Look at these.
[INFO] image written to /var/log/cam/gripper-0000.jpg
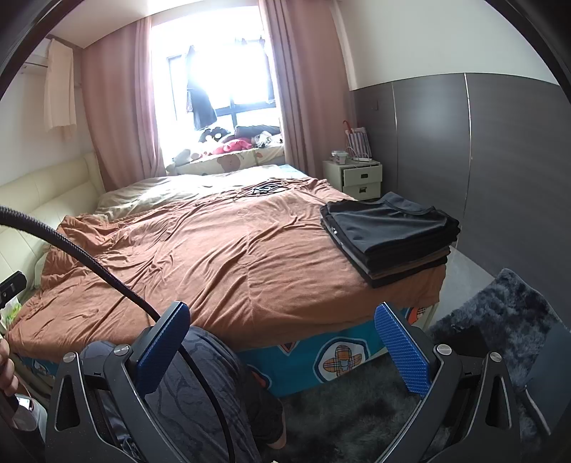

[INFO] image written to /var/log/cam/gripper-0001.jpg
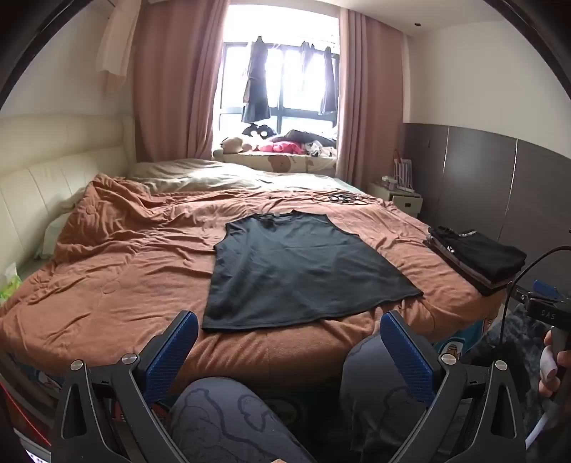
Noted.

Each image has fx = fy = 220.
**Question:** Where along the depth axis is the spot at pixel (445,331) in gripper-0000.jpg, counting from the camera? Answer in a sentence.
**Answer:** The spot at pixel (445,331) in gripper-0000.jpg has a depth from the camera of 71.6 centimeters.

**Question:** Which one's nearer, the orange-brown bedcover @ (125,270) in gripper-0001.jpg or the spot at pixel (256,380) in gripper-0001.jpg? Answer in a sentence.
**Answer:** Between the orange-brown bedcover @ (125,270) in gripper-0001.jpg and the spot at pixel (256,380) in gripper-0001.jpg, the one closer to the camera is the spot at pixel (256,380) in gripper-0001.jpg.

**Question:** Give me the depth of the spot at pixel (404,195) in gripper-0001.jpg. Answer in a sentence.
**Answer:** The spot at pixel (404,195) in gripper-0001.jpg has a depth from the camera of 166.6 centimeters.

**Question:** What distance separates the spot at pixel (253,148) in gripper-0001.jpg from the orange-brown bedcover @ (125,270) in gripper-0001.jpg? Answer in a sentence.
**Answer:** The estimated distance from the orange-brown bedcover @ (125,270) in gripper-0001.jpg to the spot at pixel (253,148) in gripper-0001.jpg is 162.3 centimeters.

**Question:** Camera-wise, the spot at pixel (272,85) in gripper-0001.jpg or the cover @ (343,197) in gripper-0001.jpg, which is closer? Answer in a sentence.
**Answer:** The spot at pixel (272,85) in gripper-0001.jpg and the cover @ (343,197) in gripper-0001.jpg differ in depth, and the closer of them is the cover @ (343,197) in gripper-0001.jpg.

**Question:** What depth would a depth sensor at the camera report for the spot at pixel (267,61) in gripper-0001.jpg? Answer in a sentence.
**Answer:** Seen from the camera, the spot at pixel (267,61) in gripper-0001.jpg lies at a depth of 161.5 centimeters.

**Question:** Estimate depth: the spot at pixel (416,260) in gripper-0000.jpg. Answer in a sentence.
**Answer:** The distance between the lens and the spot at pixel (416,260) in gripper-0000.jpg is 40.5 centimeters.

